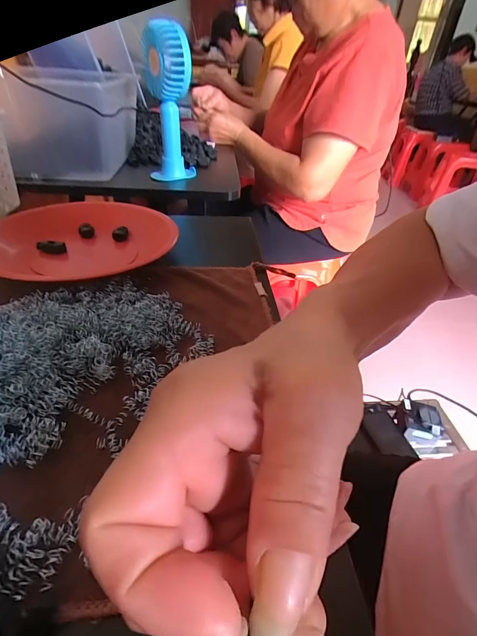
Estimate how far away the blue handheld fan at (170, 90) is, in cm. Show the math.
Edge pixels: (164, 18), (175, 181)
True size ≈ 28.0 cm
Size in pixels = √((175 - 164)² + (181 - 18)²) = 163 px
Focal length ≈ 340 px
Distance = focal length · true size / size in pixels = 340 · 28.0 / 163 = 58.4 cm
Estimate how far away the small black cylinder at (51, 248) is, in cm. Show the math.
Edge pixels: (36, 247), (66, 247)
True size ≈ 3.3 cm
Size in pixels = 66 - 36 = 30 px
Distance = focal length · true size / size in pixels = 340 · 3.3 / 30 = 37.4 cm
